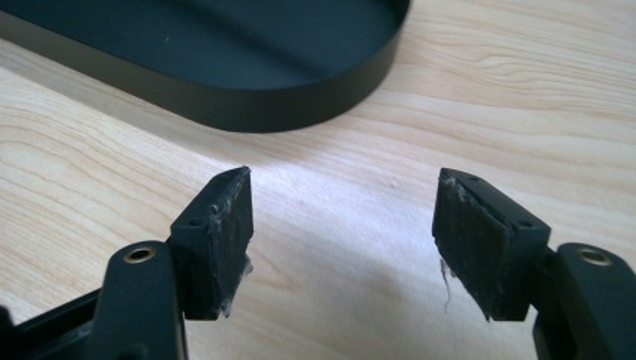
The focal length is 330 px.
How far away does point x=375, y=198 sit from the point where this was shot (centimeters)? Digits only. 14.0
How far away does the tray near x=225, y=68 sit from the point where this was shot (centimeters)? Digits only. 17.1
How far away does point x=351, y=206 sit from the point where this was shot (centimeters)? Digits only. 13.8
